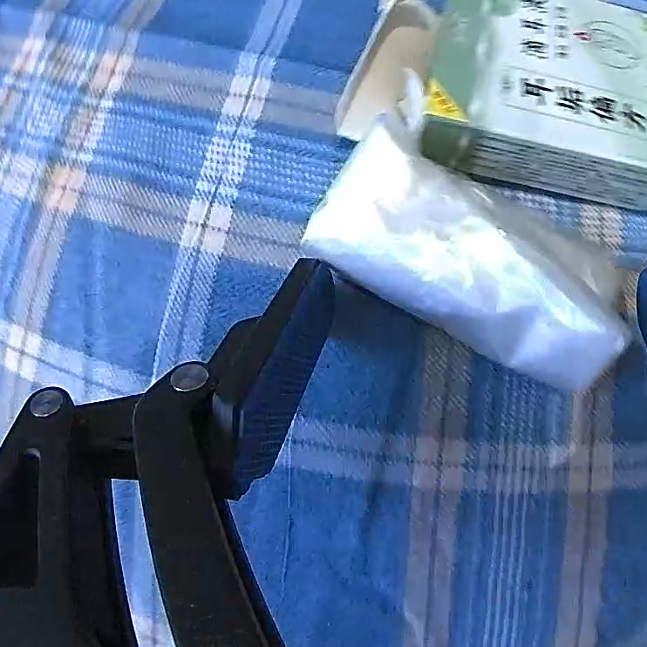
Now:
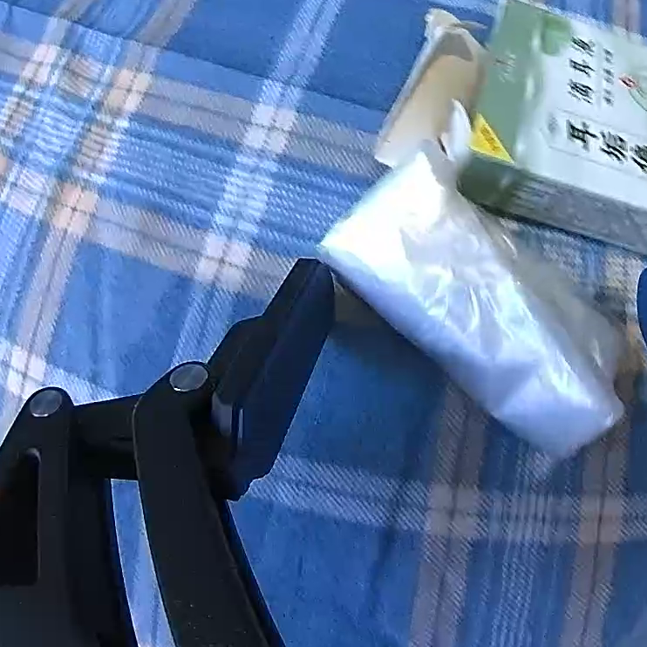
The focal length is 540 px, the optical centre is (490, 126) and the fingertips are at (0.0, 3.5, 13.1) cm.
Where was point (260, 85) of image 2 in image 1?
[236, 57]
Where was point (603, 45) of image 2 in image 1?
[556, 2]
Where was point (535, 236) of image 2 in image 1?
[504, 194]
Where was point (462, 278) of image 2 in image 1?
[446, 238]
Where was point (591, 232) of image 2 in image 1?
[559, 188]
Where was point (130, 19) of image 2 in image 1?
[111, 6]
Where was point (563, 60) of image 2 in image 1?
[514, 20]
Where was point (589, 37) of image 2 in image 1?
out of view
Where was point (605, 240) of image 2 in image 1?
[575, 195]
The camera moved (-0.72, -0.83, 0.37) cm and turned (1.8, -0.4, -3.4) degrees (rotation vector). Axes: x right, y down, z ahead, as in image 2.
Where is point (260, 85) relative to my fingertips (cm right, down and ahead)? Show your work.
Same point in image 1: (236, 57)
Lens distortion: too large to triangulate
Depth ≈ 14.4 cm
Right of the camera ≈ -6.6 cm
Down from the camera ≈ -1.2 cm
From the fingertips = (right, down, depth) − fingertips = (-6.6, -1.2, 14.4) − (0.0, 3.5, 13.1) = (-6.6, -4.7, 1.3) cm
Between the fingers? no
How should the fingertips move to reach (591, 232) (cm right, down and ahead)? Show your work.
Same point in image 1: (559, 188)
Lens distortion: small
Without the rotation = (559, 188) rotated by (-1.8, 0.4, 3.4) degrees = (559, 209)
Parallax in x = 559 − 591 = -32 px
Pixels from centre = 559 − 490 = 69 px
Depth = (focal length × move right − pixels from centre × move ahead) / parallax = (540 × (-0.72) − 69 × 0.37) / (-32) = (-388.8 − 25.53) / (-32) = -414.33 / (-32) = 12.9 cm
Right of the camera = (x − centre x) × depth / focal length = (591 − 490) × 12.9 / 540 = 2.4 cm
Down from the camera = (y − centre y) × depth / focal length = (232 − 126) × 12.9 / 540 = 2.5 cm
From the fingertips = (right, down, depth) − fingertips = (2.4, 2.5, 12.9) − (0.0, 3.5, 13.1) = (2.4, -1.0, -0.2) cm
Between the fingers? maybe
